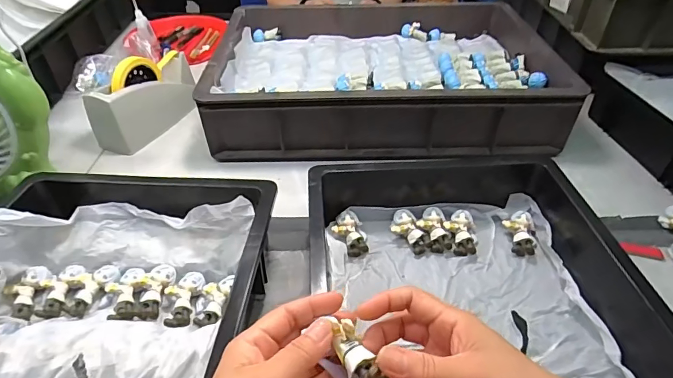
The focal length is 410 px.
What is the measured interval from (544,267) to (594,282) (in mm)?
52

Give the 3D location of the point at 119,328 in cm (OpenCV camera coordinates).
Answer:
(-21.7, 13.9, 40.9)

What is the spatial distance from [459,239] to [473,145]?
0.615ft

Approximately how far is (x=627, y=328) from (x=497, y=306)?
4.63 inches

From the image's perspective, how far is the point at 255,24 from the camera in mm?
842

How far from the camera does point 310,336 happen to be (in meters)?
0.256

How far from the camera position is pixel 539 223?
508 mm

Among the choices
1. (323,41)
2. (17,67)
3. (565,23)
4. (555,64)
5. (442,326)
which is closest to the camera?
(442,326)

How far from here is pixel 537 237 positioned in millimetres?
509

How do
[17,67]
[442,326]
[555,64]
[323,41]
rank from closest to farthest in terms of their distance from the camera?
[442,326], [17,67], [555,64], [323,41]

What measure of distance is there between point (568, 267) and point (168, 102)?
645 mm

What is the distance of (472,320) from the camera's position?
0.273 metres

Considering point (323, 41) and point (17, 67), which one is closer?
point (17, 67)

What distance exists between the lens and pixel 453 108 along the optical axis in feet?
1.948

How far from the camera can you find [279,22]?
2.776 feet

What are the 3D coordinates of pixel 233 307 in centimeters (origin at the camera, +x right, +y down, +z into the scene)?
(-8.9, 10.2, 35.4)

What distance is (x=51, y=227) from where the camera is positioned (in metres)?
0.484

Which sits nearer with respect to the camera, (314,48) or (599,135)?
(599,135)

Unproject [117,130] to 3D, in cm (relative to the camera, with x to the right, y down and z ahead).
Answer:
(-34.5, -9.3, 63.9)

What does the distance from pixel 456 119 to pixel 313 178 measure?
256mm

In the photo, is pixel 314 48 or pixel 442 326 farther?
pixel 314 48

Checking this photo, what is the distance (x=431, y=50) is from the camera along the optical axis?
0.794 metres
